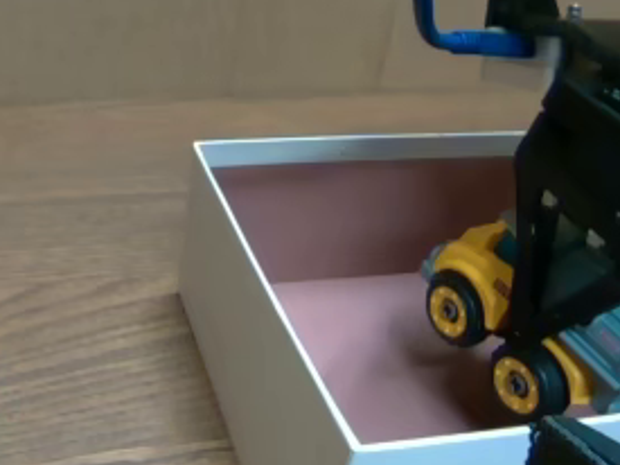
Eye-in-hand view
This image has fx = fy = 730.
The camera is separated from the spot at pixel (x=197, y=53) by 0.610m.
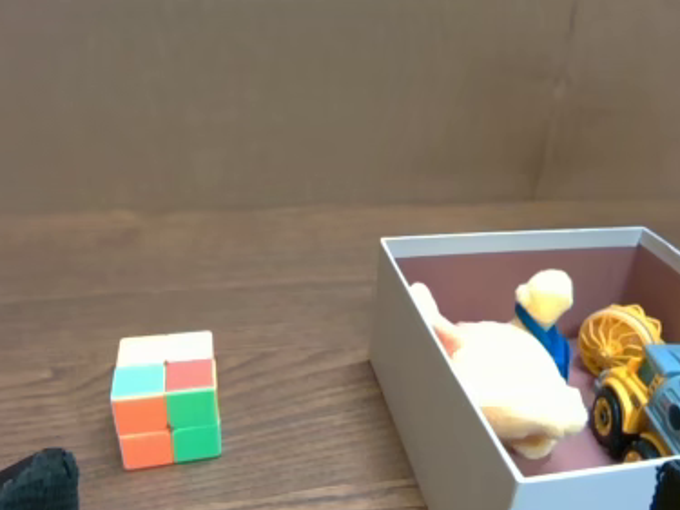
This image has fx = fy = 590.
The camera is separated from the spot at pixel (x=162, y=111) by 0.559m.
